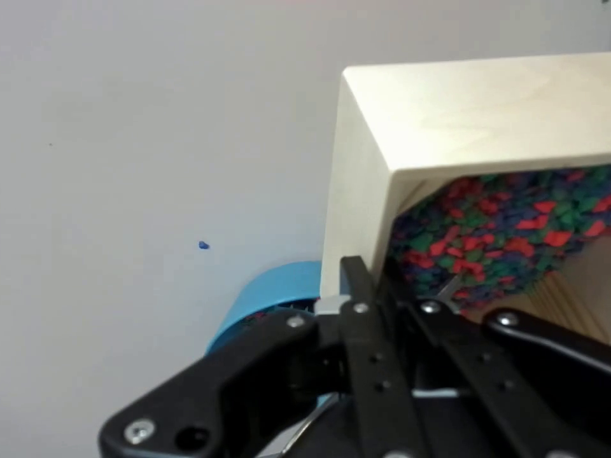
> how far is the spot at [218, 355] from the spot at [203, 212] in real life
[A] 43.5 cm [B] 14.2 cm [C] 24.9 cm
[C]
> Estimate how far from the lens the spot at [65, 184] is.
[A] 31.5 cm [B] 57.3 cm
[A]
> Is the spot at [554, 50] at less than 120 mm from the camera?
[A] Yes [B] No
[B]
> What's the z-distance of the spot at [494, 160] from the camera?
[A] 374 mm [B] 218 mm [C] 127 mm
[C]
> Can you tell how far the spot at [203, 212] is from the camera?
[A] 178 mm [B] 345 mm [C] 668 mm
[B]
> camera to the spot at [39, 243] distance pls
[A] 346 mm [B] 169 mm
[A]
